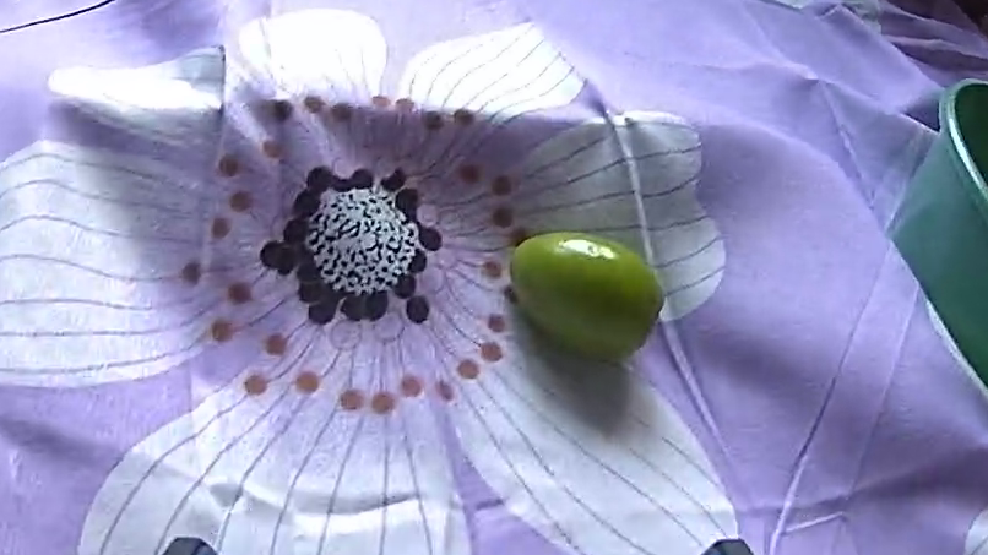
Toward the green mango: must the large printed flower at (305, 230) shift left or right in the frame? right
Please say whether the green mango is narrow enough for gripper fingers that open to 2.4cm. nope
